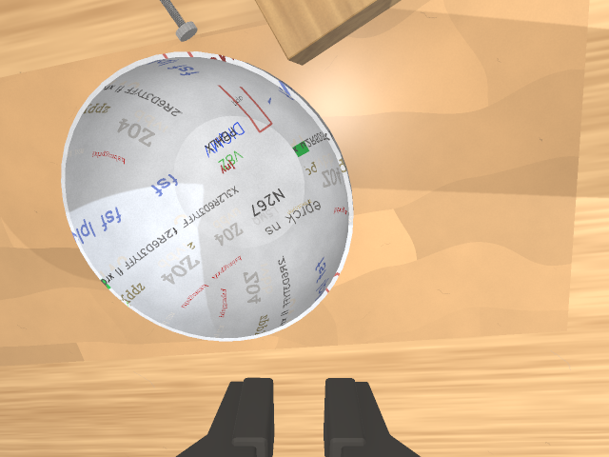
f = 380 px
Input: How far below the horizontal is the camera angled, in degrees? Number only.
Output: 68
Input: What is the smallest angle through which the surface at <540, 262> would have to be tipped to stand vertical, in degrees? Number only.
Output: 90
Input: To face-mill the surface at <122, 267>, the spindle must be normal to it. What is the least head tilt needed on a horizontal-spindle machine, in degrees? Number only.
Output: 7
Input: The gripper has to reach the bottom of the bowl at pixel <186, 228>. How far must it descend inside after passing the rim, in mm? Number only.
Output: 61
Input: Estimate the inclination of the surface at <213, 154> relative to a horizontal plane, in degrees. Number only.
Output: 0
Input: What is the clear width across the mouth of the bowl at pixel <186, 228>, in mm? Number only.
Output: 144
